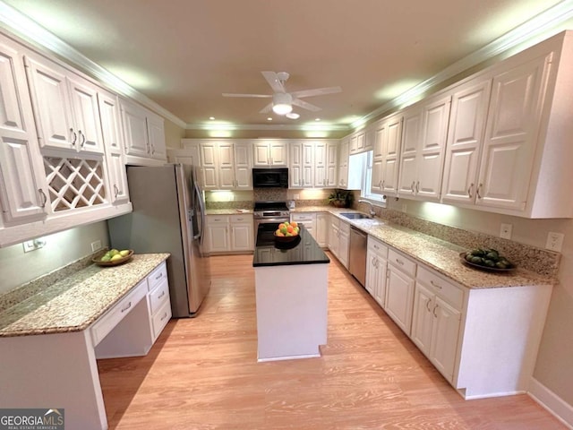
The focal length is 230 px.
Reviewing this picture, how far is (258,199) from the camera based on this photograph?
17.1 feet

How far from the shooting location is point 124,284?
178 cm

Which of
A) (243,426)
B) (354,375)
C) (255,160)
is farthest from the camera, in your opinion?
(255,160)

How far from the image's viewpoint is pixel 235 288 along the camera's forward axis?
341 centimetres

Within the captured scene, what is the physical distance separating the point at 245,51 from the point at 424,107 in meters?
1.84

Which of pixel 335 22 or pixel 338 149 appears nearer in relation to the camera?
pixel 335 22

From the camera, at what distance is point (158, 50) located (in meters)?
1.97

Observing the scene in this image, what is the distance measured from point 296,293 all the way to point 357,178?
130 inches

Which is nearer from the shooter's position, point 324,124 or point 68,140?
point 68,140

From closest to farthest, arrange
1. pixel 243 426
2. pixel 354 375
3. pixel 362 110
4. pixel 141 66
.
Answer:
pixel 243 426 → pixel 354 375 → pixel 141 66 → pixel 362 110

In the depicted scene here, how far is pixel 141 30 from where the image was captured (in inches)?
66.5

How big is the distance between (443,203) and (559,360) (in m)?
1.30

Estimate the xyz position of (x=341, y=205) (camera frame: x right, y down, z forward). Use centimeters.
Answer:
(127, -22, 520)

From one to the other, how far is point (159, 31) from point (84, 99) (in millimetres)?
775

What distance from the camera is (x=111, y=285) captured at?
5.79 ft

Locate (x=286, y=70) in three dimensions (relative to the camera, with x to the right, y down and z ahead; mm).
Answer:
(-5, -1494, 2336)

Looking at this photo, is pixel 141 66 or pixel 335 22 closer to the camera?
pixel 335 22

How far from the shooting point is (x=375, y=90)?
9.72 ft

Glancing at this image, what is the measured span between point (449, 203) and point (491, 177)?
0.42 m

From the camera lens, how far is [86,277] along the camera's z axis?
74.9 inches

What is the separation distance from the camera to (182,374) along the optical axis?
6.34 ft

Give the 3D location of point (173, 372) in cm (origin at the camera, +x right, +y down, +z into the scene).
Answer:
(-98, 136, 195)

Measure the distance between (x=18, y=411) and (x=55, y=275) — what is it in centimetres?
85
